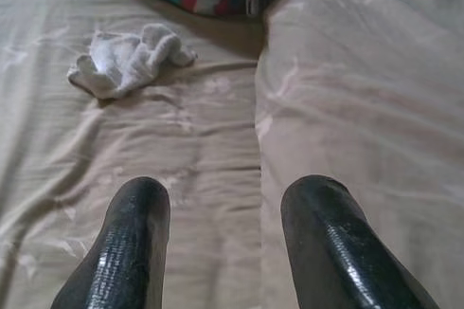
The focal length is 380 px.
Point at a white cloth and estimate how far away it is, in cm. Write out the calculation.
Position in the image: (122, 63)
Edges: (72, 82), (174, 33)
Apparent span = sqrt((174 - 72)^2 + (82 - 33)^2) = 113 px
True span ≈ 18.0 cm
Distance = focal length * true span / apparent span = 380 * 18.0 / 113 = 60.5 cm
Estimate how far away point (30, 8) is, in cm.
72.6
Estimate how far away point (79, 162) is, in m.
0.49
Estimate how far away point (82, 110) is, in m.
0.56
